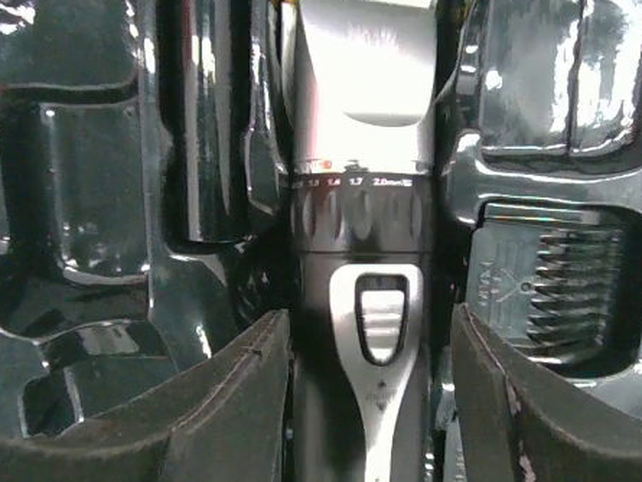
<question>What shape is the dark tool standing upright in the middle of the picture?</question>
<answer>It is long and narrow with straight sides.</answer>
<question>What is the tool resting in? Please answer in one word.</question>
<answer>Tray</answer>
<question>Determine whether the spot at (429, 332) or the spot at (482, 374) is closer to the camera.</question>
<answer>The spot at (482, 374) is nearer.</answer>
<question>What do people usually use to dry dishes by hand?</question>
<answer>A dish towel</answer>
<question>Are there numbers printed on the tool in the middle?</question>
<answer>Yes, small numbers are printed on a band around it.</answer>
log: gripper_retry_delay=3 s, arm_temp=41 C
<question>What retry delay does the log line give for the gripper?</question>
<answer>The log gives a gripper retry delay of 3 s.</answer>
